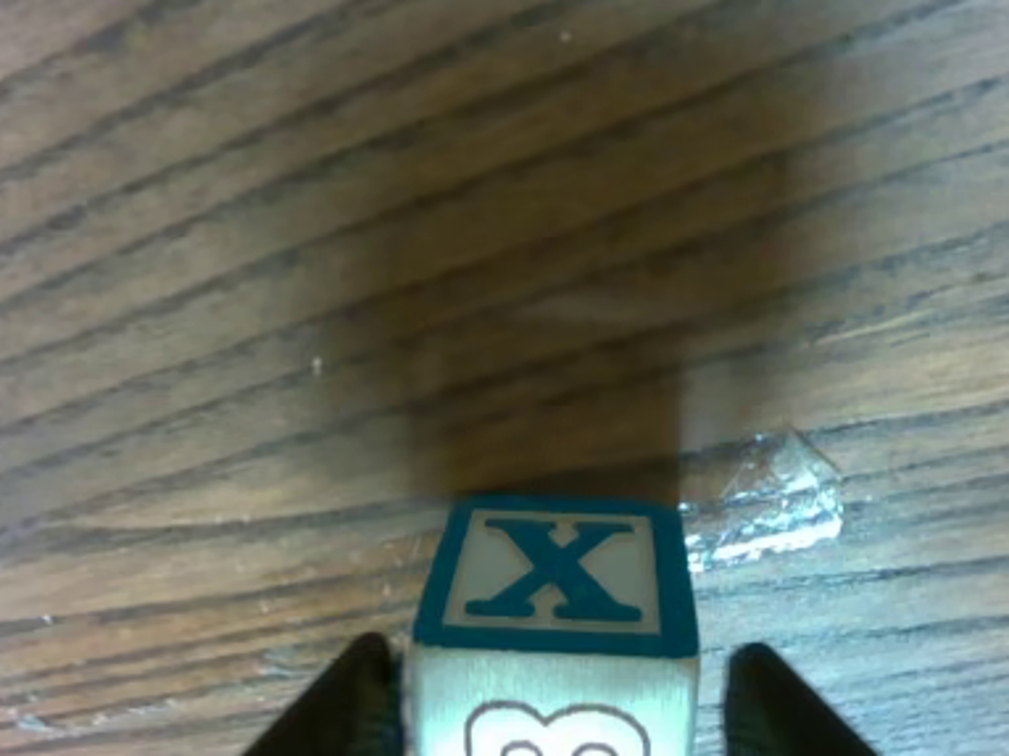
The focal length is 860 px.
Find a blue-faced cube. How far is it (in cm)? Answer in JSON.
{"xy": [554, 638], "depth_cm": 8.3}
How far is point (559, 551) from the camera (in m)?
0.096
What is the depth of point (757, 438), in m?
0.109
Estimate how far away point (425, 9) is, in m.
0.093
